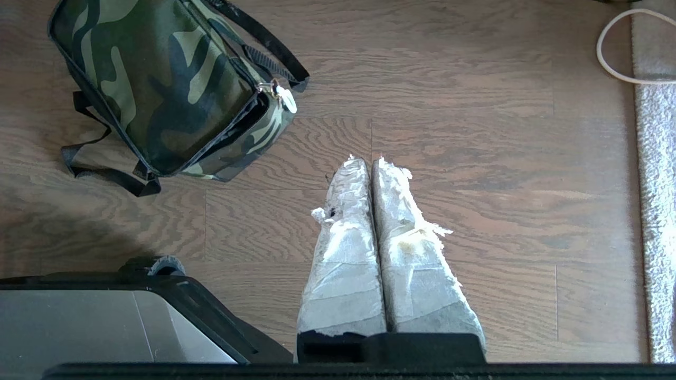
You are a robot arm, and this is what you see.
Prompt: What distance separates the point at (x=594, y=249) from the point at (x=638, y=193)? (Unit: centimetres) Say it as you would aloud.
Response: twelve centimetres

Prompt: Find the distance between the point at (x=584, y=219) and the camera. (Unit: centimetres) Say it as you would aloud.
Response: fifty-eight centimetres

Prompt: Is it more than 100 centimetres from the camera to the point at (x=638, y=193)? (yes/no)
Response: no

